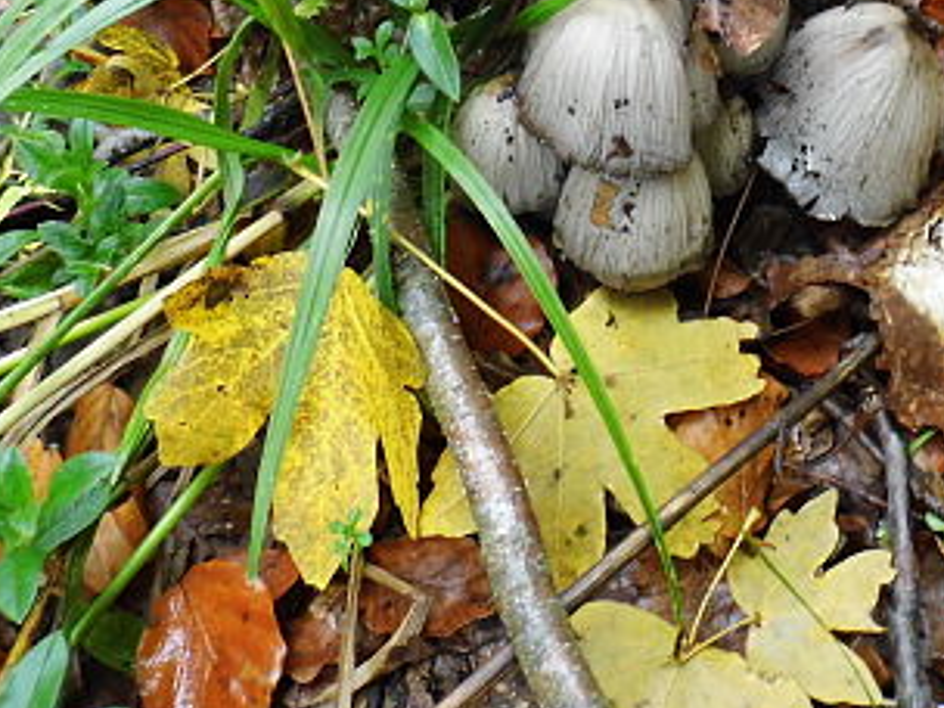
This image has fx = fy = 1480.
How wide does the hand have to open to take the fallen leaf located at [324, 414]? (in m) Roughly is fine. 0.07 metres.
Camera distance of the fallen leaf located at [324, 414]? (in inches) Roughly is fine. 12 inches.
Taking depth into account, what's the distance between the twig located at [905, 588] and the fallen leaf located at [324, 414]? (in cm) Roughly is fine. 12 centimetres.
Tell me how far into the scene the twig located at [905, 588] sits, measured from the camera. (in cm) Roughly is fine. 30 centimetres.
